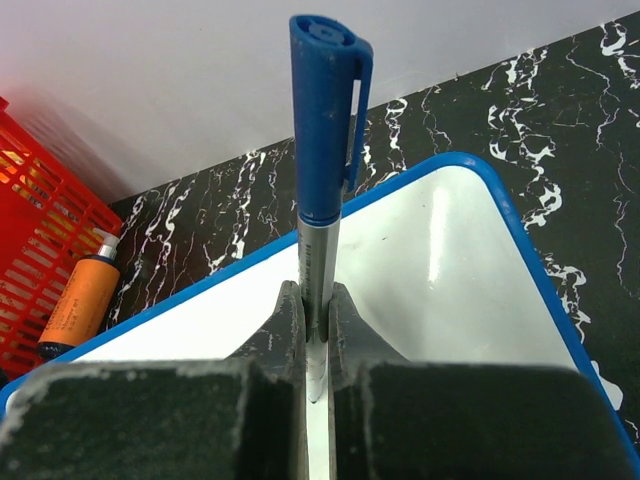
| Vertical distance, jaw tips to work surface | 17.6 centimetres |
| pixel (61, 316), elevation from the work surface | 5.4 centimetres |
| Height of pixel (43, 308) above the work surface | 4.9 centimetres |
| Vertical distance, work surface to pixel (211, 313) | 14.6 centimetres |
